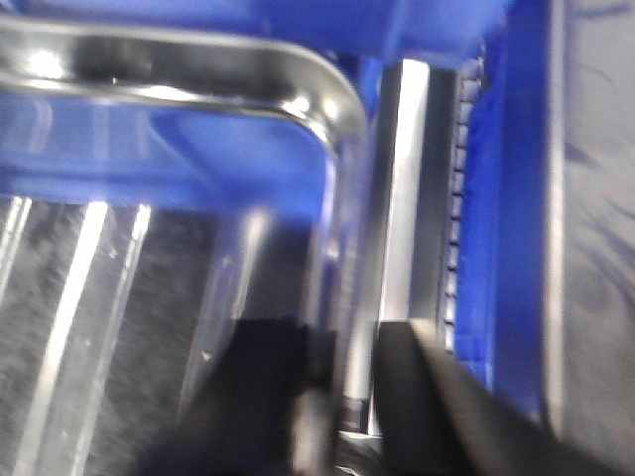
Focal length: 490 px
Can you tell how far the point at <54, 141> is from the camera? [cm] about 22.0 cm
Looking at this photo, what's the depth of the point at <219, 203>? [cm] about 24.7 cm
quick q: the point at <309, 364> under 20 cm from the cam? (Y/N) Y
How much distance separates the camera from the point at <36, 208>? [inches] about 9.7 in
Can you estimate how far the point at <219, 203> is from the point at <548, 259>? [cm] about 15.2 cm
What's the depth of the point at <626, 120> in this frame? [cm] about 18.2 cm
